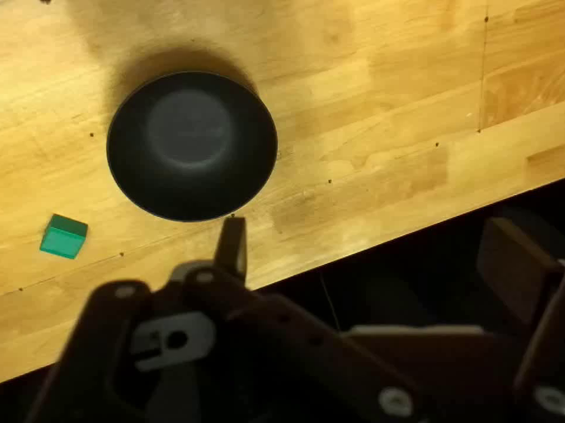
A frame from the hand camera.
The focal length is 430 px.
Comparing the point at (x=520, y=272) and the point at (x=13, y=89), the more distant object is the point at (x=13, y=89).
Of the point at (x=342, y=198) and the point at (x=47, y=154), the one with the larger depth is the point at (x=342, y=198).
The point at (x=51, y=274) has a depth from the camera of 54.8 centimeters.
The distance from the camera to the point at (x=385, y=358) comes out to 8.5 centimeters.
The z-distance from the camera to the point at (x=408, y=102) is 54.0 centimeters.
